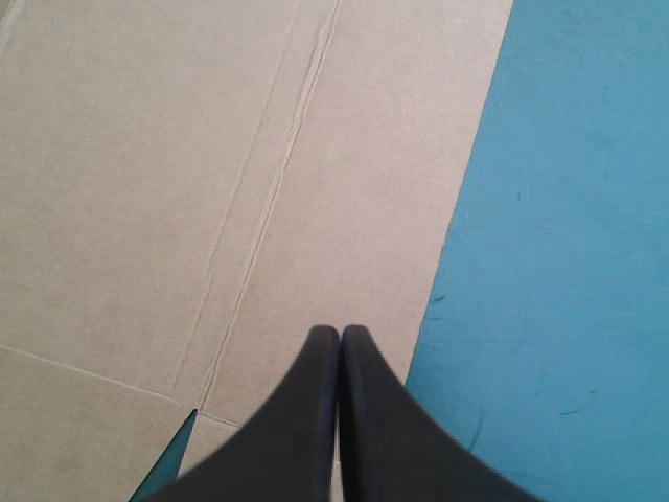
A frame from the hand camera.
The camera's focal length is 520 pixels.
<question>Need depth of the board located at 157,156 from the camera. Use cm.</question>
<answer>29.2</answer>
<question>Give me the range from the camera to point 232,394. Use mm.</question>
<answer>264</answer>
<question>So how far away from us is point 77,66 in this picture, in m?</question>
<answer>0.306</answer>
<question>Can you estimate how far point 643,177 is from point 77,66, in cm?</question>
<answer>32.6</answer>
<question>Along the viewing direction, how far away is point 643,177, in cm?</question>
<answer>28.2</answer>
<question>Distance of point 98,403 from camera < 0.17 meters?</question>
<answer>no</answer>
